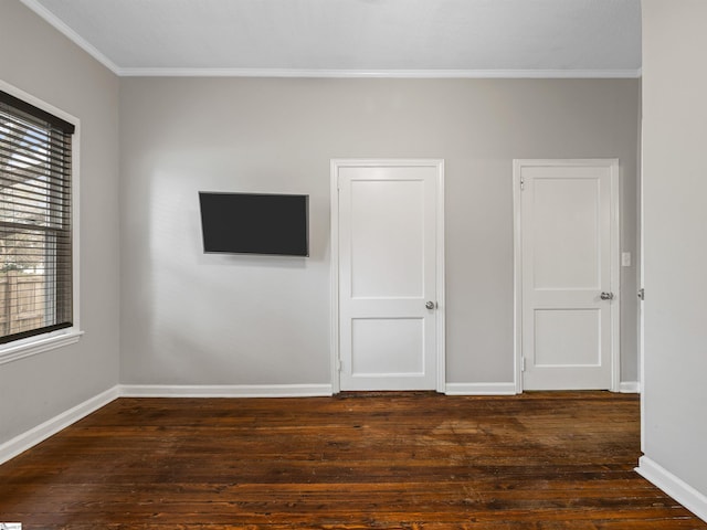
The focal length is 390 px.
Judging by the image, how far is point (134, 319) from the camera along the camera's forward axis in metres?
3.45

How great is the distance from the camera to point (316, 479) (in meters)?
2.15

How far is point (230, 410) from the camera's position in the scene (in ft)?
10.4

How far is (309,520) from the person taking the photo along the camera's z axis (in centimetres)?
182

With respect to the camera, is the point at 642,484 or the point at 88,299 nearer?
the point at 642,484

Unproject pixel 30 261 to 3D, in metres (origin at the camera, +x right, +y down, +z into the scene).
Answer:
(-2.14, -0.03, 2.59)

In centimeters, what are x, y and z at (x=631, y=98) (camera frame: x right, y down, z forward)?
(248, -148, 349)

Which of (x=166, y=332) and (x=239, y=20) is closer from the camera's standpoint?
(x=239, y=20)

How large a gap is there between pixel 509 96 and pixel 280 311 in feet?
9.15

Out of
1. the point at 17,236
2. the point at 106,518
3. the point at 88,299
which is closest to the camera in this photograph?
the point at 106,518

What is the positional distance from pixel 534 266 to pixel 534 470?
1790 millimetres

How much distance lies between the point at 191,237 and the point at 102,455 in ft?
5.72

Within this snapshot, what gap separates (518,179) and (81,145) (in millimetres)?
3578

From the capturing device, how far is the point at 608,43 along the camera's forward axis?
9.84ft

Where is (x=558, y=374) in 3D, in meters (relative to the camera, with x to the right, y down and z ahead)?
(1.83, 0.98, 3.50)

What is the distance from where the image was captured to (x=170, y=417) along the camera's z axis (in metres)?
3.01

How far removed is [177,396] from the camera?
3443 millimetres

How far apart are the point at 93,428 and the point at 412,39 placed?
3.68 metres

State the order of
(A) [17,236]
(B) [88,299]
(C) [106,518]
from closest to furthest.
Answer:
(C) [106,518] < (A) [17,236] < (B) [88,299]

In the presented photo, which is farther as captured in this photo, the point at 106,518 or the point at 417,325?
the point at 417,325

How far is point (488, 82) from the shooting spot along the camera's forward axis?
347 centimetres

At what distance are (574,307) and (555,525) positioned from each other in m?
2.15

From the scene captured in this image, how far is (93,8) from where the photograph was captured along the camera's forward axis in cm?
260
